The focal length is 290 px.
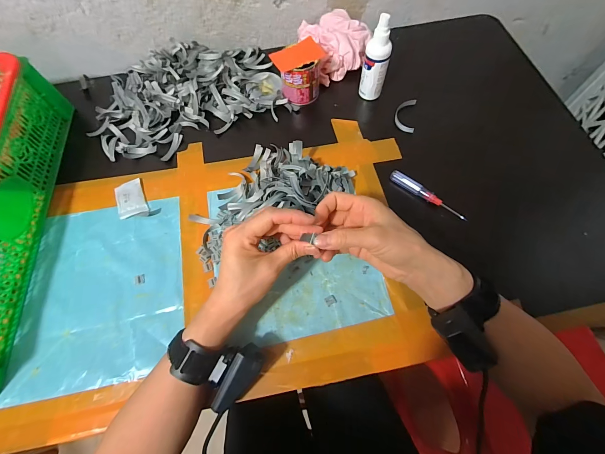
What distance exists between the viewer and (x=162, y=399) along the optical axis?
27.8cm

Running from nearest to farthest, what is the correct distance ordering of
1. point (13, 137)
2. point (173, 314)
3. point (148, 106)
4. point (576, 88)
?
point (173, 314) < point (13, 137) < point (148, 106) < point (576, 88)

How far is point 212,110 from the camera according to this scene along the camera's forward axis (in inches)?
19.64

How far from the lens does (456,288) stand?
0.305 m

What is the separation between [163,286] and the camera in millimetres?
382

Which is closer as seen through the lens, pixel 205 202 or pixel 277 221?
pixel 277 221

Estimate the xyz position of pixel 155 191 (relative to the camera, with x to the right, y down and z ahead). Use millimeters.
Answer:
(-229, -56, 447)

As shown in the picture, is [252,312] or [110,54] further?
[110,54]

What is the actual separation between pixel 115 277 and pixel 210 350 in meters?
0.199

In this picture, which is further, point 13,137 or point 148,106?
point 148,106

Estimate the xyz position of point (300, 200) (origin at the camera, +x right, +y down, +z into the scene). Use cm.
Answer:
(-0.2, -3.6, 39.3)

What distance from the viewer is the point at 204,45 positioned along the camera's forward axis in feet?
1.803

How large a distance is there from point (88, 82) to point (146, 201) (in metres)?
0.323

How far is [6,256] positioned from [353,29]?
632mm

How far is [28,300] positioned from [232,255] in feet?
1.053

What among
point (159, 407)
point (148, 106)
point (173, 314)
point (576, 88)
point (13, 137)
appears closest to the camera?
point (159, 407)

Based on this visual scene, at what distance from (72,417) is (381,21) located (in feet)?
2.070

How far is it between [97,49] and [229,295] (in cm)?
54.6

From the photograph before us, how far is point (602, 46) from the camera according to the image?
739 millimetres

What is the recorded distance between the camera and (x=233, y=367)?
29.8 centimetres

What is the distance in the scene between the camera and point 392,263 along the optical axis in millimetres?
299

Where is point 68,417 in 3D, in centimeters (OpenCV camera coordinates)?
(-26.3, 21.5, 32.4)

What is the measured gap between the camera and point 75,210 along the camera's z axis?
43.6 cm
